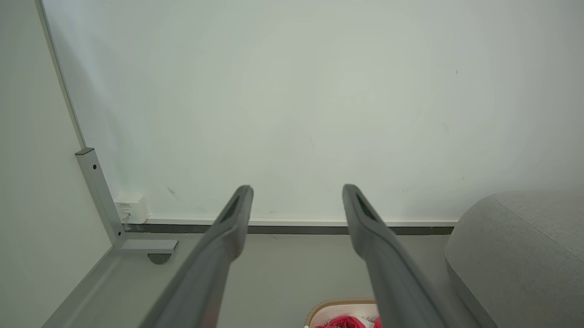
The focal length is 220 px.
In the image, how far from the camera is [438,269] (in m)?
0.727

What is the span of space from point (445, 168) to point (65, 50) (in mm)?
1214

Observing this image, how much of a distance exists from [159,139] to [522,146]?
3.961ft

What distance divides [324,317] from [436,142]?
0.626 meters

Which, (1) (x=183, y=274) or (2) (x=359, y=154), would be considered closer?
(1) (x=183, y=274)

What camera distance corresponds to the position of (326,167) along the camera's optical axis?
0.747m

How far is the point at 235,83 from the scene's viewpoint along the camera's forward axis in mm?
622

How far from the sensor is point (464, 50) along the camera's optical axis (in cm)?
59.9

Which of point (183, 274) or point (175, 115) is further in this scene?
point (175, 115)

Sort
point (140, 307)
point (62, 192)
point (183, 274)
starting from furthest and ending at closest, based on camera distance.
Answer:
point (140, 307) → point (62, 192) → point (183, 274)

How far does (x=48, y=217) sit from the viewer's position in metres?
0.452

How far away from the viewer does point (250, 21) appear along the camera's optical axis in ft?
1.832

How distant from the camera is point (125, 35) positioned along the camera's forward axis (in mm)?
558

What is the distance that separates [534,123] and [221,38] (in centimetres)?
101.1

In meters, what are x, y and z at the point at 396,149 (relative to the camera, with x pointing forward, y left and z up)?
(0.725, -0.336, 0.080)

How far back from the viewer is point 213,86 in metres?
0.624

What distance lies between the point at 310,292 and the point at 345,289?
103mm

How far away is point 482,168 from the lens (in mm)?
765

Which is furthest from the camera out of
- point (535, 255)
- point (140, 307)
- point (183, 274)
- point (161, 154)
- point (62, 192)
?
point (161, 154)

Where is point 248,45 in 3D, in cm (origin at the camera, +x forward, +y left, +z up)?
(58.2, 11.8, 34.2)

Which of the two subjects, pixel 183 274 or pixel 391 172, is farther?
pixel 391 172

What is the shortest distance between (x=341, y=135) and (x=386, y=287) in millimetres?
666

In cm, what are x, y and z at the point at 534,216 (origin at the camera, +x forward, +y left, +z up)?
(44.6, -51.1, -8.9)
